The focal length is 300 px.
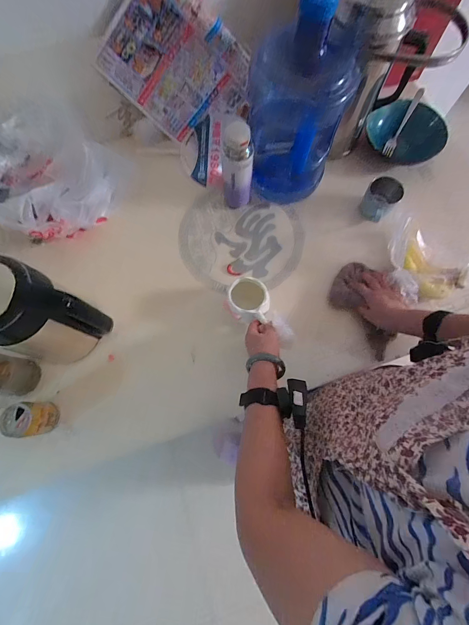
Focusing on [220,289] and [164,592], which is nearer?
[220,289]

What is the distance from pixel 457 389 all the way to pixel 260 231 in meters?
0.560

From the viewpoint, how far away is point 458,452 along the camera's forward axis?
0.708ft

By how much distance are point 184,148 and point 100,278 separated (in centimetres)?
42.7

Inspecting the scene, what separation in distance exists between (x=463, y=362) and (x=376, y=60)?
56.9 cm

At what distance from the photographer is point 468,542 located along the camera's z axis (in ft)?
0.504

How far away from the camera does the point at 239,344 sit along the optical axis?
2.118 ft

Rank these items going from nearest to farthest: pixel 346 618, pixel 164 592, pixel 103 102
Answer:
1. pixel 346 618
2. pixel 103 102
3. pixel 164 592

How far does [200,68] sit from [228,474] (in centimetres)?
144.0

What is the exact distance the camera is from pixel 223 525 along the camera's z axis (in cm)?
127.8

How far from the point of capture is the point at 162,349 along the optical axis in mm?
673

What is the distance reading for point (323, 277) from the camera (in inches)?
28.15

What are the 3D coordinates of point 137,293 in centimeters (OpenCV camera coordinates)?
(-23.0, -4.5, 70.6)

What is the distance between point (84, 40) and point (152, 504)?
61.68 inches

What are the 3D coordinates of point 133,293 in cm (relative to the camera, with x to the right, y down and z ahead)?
(-23.9, -4.6, 70.6)

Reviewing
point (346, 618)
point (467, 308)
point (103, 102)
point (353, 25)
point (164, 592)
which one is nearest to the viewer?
point (346, 618)

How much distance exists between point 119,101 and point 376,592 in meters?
0.977

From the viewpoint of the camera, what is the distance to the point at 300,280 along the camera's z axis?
715mm

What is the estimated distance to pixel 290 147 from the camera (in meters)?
0.649

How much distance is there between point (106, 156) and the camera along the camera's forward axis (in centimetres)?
70.1

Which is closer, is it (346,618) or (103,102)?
(346,618)

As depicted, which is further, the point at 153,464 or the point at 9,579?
the point at 9,579

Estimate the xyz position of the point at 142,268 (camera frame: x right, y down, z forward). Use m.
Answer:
(-0.224, -0.106, 0.720)
